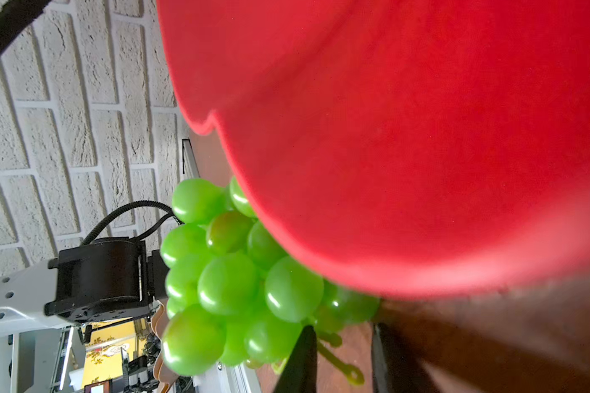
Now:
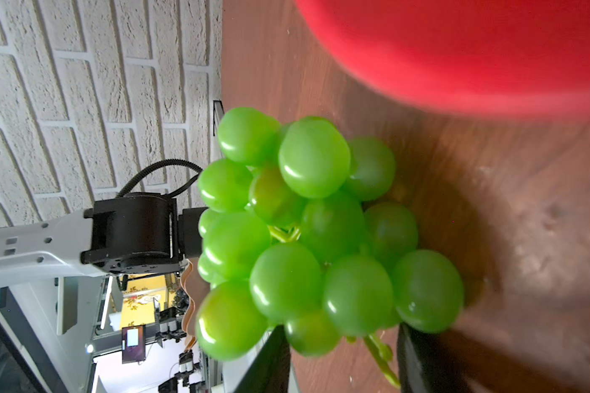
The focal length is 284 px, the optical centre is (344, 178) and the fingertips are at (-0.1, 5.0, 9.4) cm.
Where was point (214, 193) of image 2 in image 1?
[175, 254]
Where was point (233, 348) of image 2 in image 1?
[196, 361]
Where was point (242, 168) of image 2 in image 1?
[195, 228]
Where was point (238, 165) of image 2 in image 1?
[191, 225]
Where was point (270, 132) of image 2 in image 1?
[217, 194]
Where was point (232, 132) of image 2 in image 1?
[183, 200]
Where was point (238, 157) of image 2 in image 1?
[190, 218]
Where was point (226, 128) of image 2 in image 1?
[179, 196]
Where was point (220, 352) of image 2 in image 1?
[184, 366]
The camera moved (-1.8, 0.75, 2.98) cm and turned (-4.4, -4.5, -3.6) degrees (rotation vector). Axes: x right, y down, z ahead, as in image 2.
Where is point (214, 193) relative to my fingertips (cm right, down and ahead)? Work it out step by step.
Same point in image 1: (175, 254)
Lens distortion: small, but non-square pixels can throw off triangulation
Depth by eye ~ 10.1 cm
Right of the camera = (x - centre x) * depth / focal length = (214 - 344) * 10.1 / 284 = -4.6 cm
Down from the camera = (y - centre y) * depth / focal length = (193 - 178) * 10.1 / 284 = 0.5 cm
From the fingertips = (right, down, depth) - fingertips = (-4.6, 0.5, 10.1) - (-0.1, 5.0, 9.4) = (-4.5, -4.5, 0.7) cm
Would the fingertips close on that exact spot? no
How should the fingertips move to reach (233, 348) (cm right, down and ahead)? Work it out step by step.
Same point in image 1: (196, 361)
Lens distortion: small, but non-square pixels can throw off triangulation
Depth by eye ~ 8.2 cm
Right of the camera ~ -3.2 cm
Down from the camera ~ 4.6 cm
From the fingertips = (right, down, depth) - fingertips = (-3.2, 4.6, 8.2) - (-0.1, 5.0, 9.4) = (-3.1, -0.4, -1.2) cm
Would the fingertips close on that exact spot? maybe
